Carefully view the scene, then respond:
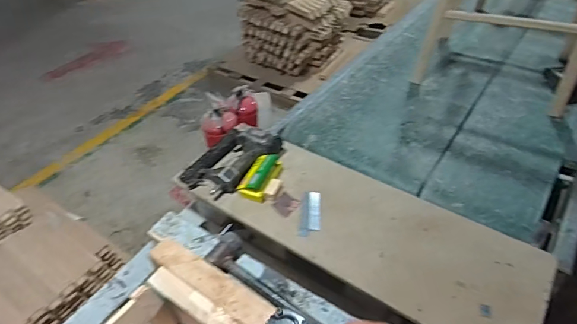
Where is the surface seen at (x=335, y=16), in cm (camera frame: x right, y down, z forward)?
(29.1, -91.1, 240.9)

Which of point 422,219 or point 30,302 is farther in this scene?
point 30,302

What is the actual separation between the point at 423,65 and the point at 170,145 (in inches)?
61.85

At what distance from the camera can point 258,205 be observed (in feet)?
2.999

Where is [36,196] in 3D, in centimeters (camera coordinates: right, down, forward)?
(-135.0, 18.3, 206.6)

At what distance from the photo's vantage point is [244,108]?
68.74 inches

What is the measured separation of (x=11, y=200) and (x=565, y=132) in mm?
2170

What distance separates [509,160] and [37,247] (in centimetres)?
163.8

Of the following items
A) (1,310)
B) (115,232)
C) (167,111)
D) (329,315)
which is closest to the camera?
(329,315)

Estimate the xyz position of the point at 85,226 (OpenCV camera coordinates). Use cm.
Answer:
(-83.6, 26.5, 158.9)

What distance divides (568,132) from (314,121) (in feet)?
2.684

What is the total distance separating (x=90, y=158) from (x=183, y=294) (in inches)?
74.78

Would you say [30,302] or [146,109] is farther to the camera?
[146,109]

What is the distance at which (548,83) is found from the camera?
140.3 centimetres

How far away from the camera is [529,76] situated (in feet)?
4.838

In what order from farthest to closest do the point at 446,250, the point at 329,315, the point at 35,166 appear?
the point at 35,166, the point at 446,250, the point at 329,315

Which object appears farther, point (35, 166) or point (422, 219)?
point (35, 166)

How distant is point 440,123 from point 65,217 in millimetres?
1477

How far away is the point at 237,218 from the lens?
0.886 metres

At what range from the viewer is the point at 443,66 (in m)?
1.532

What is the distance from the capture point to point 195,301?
0.707 meters

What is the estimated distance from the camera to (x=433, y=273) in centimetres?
76.1

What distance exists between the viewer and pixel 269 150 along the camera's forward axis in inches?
39.51
